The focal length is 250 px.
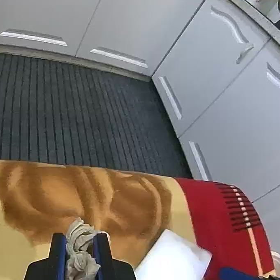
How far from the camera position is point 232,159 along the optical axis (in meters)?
0.952

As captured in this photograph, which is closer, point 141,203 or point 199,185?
point 141,203

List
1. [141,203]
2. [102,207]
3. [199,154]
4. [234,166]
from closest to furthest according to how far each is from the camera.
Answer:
1. [102,207]
2. [141,203]
3. [234,166]
4. [199,154]

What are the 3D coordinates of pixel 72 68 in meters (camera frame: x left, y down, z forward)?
(0.334, -0.380, 1.265)

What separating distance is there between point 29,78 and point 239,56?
0.915 m

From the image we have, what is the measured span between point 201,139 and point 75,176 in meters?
0.928

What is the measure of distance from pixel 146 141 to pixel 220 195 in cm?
82.3

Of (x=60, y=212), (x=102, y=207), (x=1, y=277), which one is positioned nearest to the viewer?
(x=1, y=277)

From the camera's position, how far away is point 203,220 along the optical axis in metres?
0.315

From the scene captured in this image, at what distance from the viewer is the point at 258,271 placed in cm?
31.9

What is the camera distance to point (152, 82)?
5.042ft

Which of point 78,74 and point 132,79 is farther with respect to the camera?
point 132,79

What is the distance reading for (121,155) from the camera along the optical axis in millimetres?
1049

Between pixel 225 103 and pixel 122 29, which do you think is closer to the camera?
pixel 225 103

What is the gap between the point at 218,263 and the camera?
28.5cm

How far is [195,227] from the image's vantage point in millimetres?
300

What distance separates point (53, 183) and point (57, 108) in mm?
856

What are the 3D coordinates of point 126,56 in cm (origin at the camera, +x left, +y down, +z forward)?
(5.7, -45.7, 134.2)

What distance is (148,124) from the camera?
4.180 ft

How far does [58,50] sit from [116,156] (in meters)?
0.622

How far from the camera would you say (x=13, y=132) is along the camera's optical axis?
2.773ft

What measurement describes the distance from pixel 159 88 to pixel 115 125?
0.419m

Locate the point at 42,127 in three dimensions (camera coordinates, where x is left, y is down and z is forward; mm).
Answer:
(371, -54, 928)
